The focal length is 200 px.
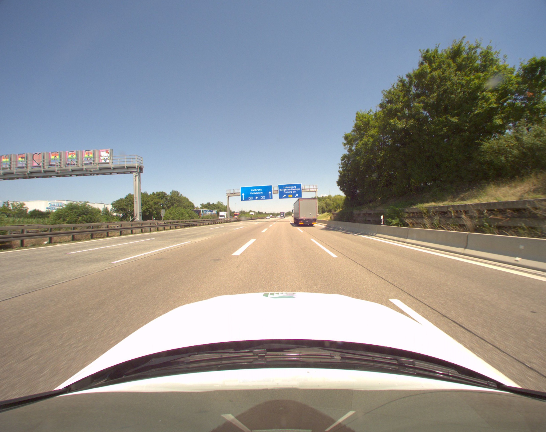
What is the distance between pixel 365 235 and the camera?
590 inches

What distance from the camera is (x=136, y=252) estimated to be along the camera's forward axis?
9.04m

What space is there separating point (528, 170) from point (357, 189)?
60.8 ft

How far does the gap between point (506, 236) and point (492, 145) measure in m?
5.17

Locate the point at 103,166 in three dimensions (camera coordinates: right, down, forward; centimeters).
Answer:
(-1844, -510, 2176)

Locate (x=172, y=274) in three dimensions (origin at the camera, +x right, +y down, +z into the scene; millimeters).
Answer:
(-2791, 1592, 5478)

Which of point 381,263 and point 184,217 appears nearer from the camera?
point 381,263

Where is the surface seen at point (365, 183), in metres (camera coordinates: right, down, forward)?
(9.24, -3.24, 21.22)

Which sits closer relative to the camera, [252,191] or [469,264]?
[469,264]

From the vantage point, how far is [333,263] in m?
6.47

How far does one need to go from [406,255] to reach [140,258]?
9.95 meters

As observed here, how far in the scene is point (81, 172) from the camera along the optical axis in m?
22.0

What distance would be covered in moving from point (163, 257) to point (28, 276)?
3.33 metres

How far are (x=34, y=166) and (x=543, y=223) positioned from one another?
3988 centimetres

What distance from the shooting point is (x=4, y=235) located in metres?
10.5

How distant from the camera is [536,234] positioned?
6386 mm

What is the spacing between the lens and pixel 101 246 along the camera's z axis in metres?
11.2

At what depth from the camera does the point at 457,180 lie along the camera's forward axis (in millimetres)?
11600

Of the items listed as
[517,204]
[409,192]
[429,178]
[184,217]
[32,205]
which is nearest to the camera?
[517,204]

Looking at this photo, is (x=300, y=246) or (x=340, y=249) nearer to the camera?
(x=340, y=249)

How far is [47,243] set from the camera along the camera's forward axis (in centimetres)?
1270

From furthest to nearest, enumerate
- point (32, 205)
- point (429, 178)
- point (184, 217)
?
point (32, 205), point (184, 217), point (429, 178)

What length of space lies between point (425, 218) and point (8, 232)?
22.2 meters
